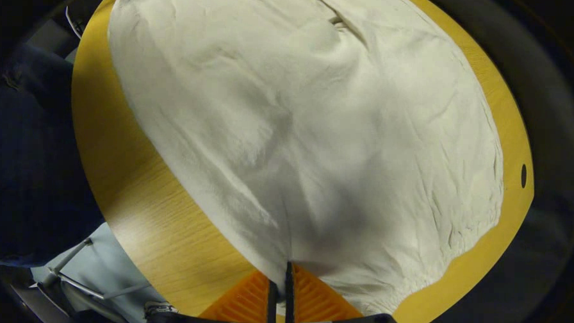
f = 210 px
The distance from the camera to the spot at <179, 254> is 0.124 m.
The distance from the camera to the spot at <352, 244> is 0.128 m.
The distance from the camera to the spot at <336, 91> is 0.129 m.
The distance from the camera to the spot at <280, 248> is 0.124 m.
